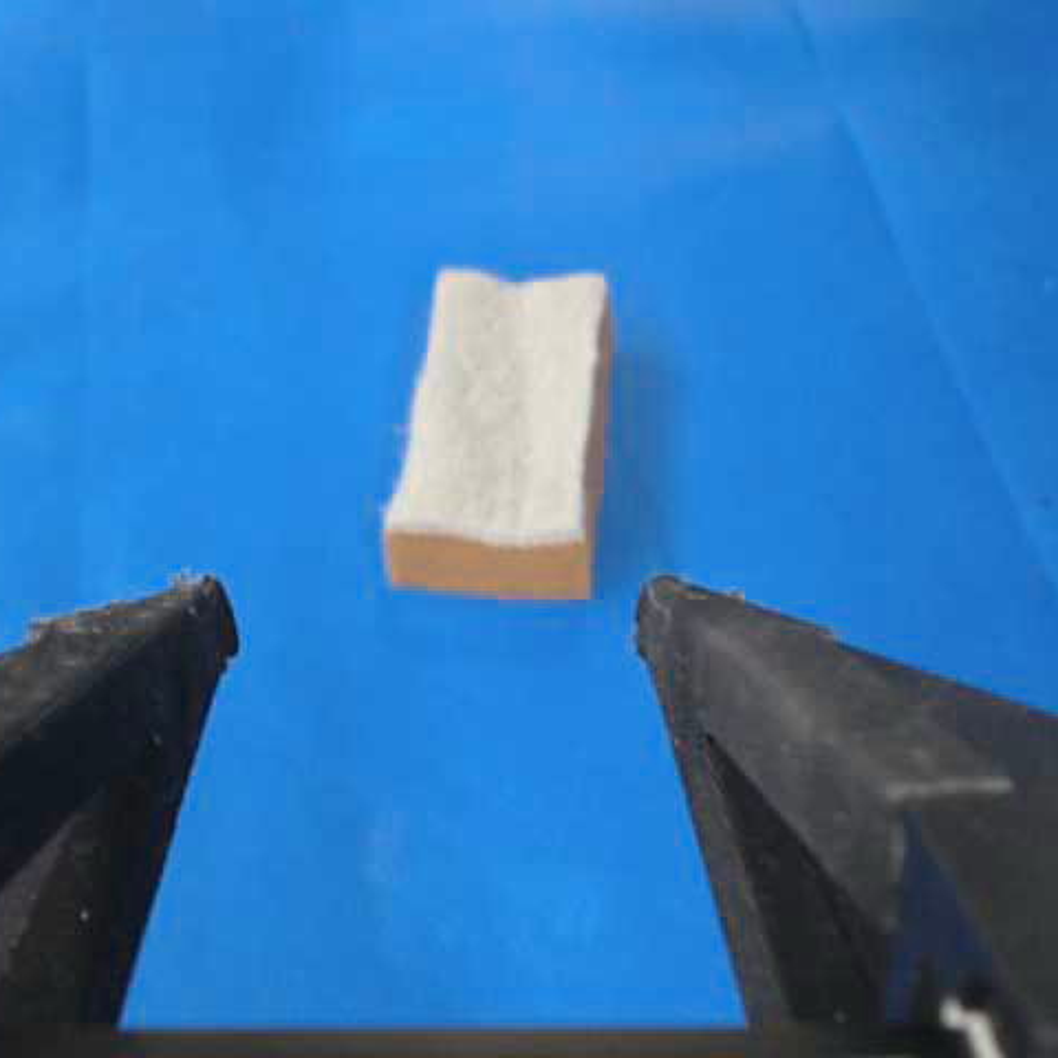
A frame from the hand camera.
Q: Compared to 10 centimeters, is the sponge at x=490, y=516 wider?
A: no
